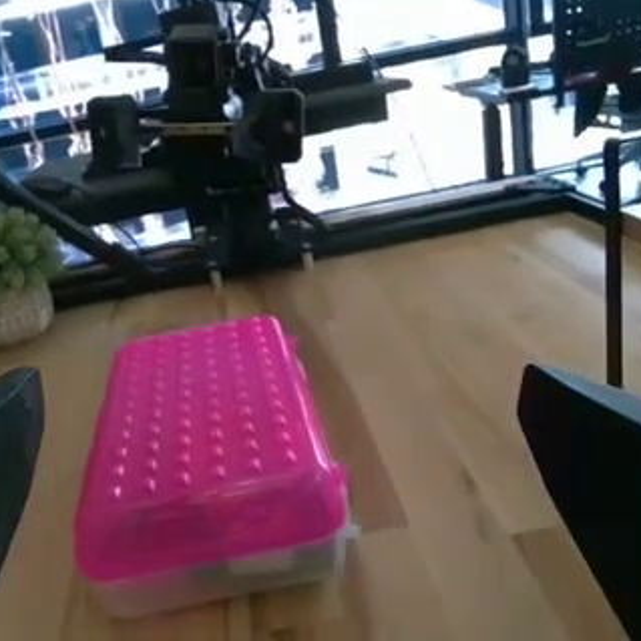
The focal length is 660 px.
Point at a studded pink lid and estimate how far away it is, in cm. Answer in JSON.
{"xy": [214, 481], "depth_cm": 29.6}
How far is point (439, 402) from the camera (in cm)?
44.3
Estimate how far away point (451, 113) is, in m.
3.117
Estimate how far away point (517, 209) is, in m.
0.767
